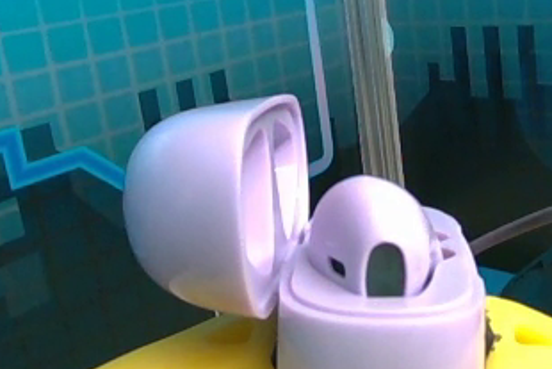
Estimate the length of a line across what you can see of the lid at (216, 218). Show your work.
Physical size ≈ 2.0 cm
Edge pixels: (210, 108), (222, 311)
Size in pixels = √((222 - 210)² + (311 - 108)²) = 203 px
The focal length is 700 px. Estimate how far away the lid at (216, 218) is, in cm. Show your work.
Distance from the camera = focal length · physical size / size in pixels = 700 · 2.0 / 203 = 6.9 cm
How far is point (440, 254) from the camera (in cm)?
7.1
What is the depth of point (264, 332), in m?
0.076
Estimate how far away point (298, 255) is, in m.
0.071
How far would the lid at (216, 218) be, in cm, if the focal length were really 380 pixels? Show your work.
Distance from the camera = focal length · physical size / size in pixels = 380 · 2.0 / 203 = 3.7 cm
